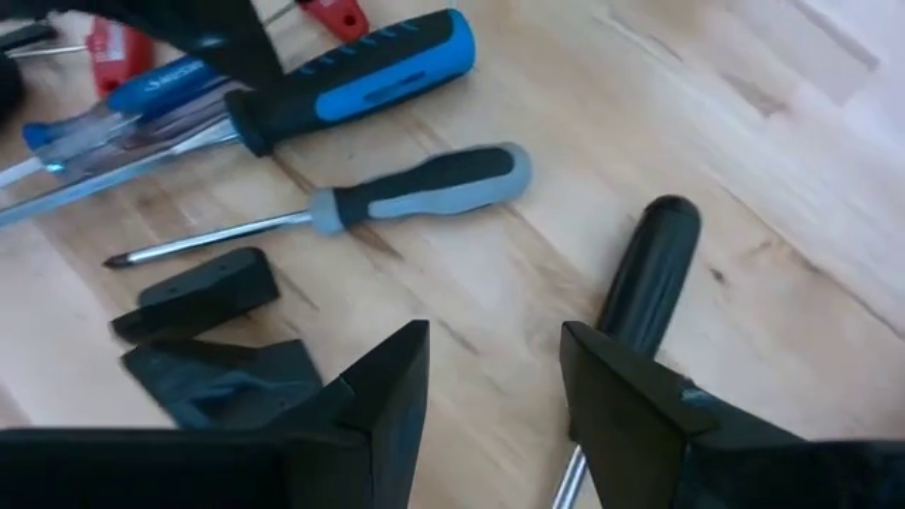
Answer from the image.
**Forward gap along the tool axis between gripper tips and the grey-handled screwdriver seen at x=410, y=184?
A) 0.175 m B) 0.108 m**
B

